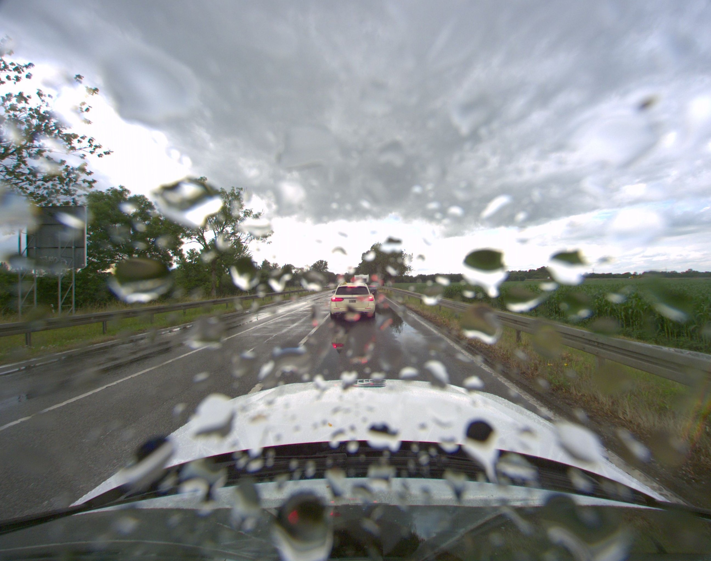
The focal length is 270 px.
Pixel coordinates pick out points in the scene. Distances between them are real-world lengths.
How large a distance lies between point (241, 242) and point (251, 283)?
27758mm

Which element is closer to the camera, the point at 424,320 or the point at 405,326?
the point at 405,326

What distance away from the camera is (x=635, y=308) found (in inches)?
410

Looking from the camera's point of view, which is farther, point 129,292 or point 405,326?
point 129,292

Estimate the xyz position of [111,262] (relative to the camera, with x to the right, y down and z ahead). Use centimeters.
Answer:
(-2481, -163, 2654)

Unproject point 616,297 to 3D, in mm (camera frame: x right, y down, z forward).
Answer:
(11256, 815, 11709)

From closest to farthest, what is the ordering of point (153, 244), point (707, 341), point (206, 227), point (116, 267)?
point (707, 341) → point (206, 227) → point (153, 244) → point (116, 267)

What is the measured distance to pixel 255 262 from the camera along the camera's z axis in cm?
3441

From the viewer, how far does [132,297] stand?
29145mm

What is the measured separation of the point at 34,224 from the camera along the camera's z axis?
459 inches

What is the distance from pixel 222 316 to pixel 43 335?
19.3 ft

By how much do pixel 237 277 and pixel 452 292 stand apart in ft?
124

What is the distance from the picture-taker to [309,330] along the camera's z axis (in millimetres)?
8460

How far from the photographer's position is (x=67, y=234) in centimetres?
1140

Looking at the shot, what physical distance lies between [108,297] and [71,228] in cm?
2020

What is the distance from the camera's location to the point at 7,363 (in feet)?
18.6

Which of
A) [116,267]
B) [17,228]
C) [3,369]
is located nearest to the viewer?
[3,369]

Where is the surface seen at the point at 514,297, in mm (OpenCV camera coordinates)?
(10864, 1331, 18810)

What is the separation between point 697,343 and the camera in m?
8.15

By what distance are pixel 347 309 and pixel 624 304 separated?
11345mm

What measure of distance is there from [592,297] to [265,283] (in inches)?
2097

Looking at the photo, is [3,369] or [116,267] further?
[116,267]

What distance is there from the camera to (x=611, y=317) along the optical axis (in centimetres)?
1139
